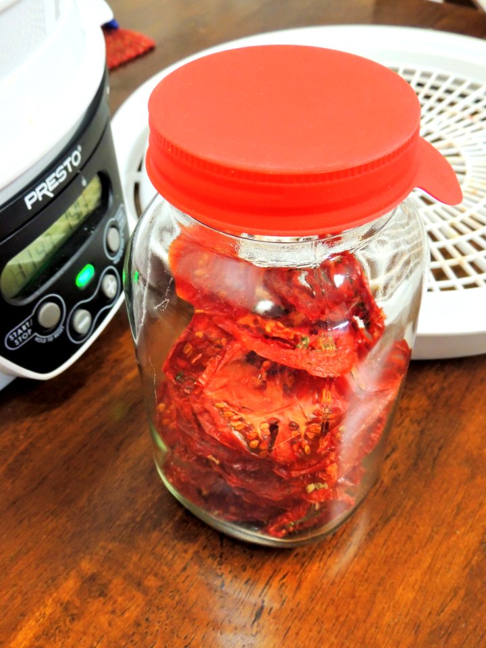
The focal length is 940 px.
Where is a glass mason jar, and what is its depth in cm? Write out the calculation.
Position in the image: (277, 282)
Endpoints: (260, 542), (293, 46)
Span in the image = √((293 - 260)² + (542 - 46)²) = 497 px
True span ≈ 17.7 cm
Depth = focal length × true span / span in the image = 940 × 17.7 / 497 = 33.5 cm
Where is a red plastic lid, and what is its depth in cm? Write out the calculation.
Position in the image: (289, 140)
Endpoints: (152, 131), (446, 161)
Span in the image = √((446 - 152)² + (161 - 131)²) = 296 px
True span ≈ 9.1 cm
Depth = focal length × true span / span in the image = 940 × 9.1 / 296 = 28.9 cm
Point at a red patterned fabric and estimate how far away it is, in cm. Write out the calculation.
Position in the image: (125, 46)
Endpoints: (106, 48), (154, 42)
Span in the image = √((154 - 106)² + (48 - 42)²) = 48 px
True span ≈ 3.4 cm
Depth = focal length × true span / span in the image = 940 × 3.4 / 48 = 66.6 cm
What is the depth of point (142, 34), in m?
0.672
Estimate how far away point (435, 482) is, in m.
0.382
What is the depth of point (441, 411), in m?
0.408
